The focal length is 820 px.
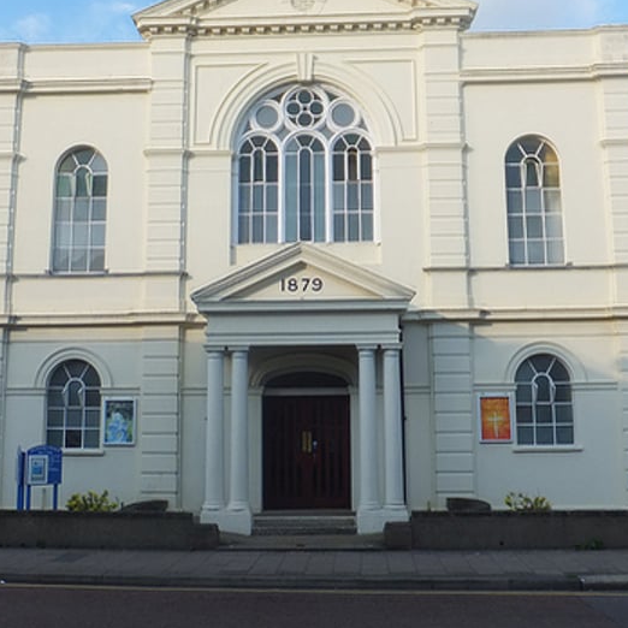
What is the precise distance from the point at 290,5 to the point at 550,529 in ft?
41.8

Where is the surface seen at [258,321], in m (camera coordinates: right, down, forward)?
(-1.12, 0.16, 16.55)

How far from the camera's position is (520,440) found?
1764 centimetres

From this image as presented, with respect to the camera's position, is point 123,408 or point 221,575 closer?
point 221,575

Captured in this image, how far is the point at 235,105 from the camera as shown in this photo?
18.9 meters

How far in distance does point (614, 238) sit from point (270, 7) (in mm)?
9407

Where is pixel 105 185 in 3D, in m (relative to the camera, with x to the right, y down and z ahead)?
(-4.82, -2.96, 19.04)

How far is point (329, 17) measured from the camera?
18.8 metres

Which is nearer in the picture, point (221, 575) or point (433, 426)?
point (221, 575)

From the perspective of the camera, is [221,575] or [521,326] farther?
[521,326]

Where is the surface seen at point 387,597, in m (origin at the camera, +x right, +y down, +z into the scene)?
(0.98, 3.74, 10.93)

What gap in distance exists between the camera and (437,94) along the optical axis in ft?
61.0

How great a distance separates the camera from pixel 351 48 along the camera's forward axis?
18.9 meters

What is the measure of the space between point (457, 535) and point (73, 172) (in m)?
11.8

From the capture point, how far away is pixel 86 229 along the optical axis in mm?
18955

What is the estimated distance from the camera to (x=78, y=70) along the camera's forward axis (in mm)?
19240

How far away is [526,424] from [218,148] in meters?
9.14

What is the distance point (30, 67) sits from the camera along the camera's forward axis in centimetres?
1932

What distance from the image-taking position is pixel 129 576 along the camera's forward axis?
11.9m

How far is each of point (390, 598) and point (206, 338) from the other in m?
7.42

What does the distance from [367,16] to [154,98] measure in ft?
17.1
